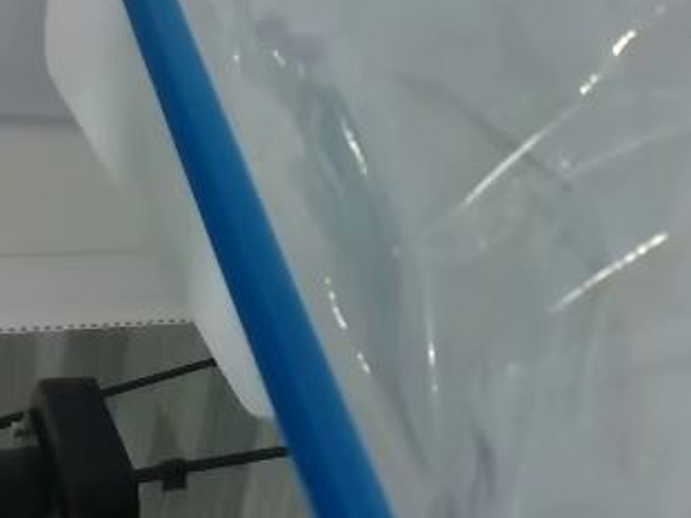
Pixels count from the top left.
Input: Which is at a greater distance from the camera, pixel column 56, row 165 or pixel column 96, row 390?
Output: pixel column 56, row 165
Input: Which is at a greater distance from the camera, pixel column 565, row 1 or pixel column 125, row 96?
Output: pixel column 125, row 96
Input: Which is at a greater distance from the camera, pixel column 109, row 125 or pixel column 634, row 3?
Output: pixel column 109, row 125
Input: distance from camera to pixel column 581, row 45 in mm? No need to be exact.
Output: roughly 347 mm
